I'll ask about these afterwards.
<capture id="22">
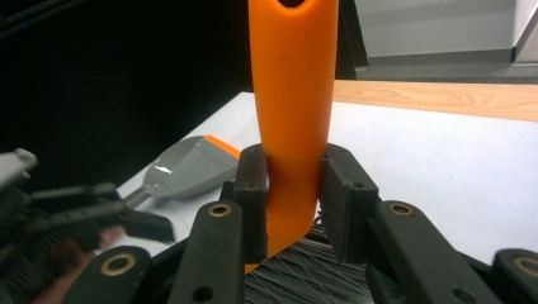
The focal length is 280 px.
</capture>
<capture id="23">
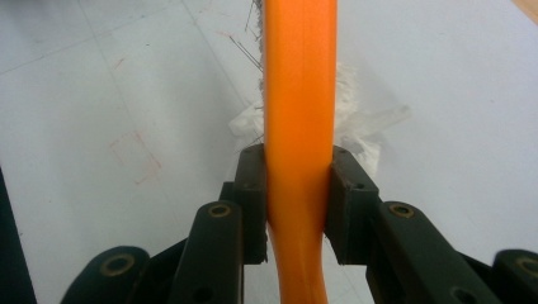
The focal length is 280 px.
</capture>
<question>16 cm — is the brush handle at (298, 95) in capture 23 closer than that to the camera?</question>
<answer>Yep.</answer>
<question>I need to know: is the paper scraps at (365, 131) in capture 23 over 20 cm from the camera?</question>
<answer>Yep.</answer>
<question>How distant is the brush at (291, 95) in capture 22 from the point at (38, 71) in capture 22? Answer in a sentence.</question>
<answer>It comes to 74.9 cm.</answer>
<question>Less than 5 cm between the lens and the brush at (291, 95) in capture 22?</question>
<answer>Nope.</answer>
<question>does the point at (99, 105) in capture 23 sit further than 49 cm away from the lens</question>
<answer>Nope.</answer>
